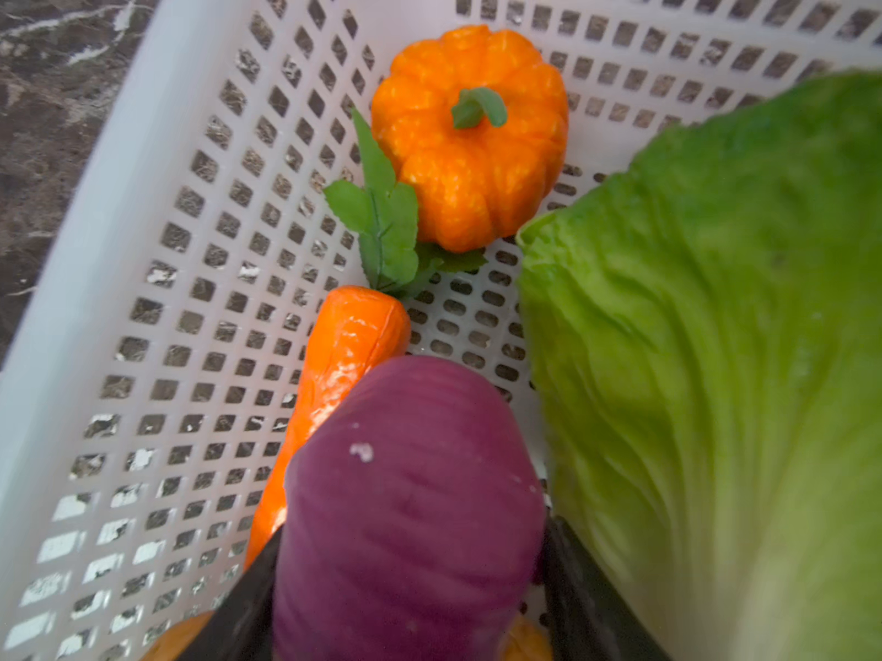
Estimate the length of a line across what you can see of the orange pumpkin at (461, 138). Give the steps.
Real span ≈ 6.5 cm
Opposite edges: (395, 167), (566, 95)
Span in pixels = sqrt((566 - 395)^2 + (167 - 95)^2) = 186 px
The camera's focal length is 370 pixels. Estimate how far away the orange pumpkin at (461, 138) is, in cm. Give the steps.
Depth = focal length * real span / span in pixels = 370 * 6.5 / 186 = 12.9 cm
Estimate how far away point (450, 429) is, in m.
0.07
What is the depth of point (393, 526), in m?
0.06
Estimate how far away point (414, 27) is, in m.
0.14
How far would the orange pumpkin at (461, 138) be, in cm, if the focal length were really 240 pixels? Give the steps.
Depth = focal length * real span / span in pixels = 240 * 6.5 / 186 = 8.4 cm
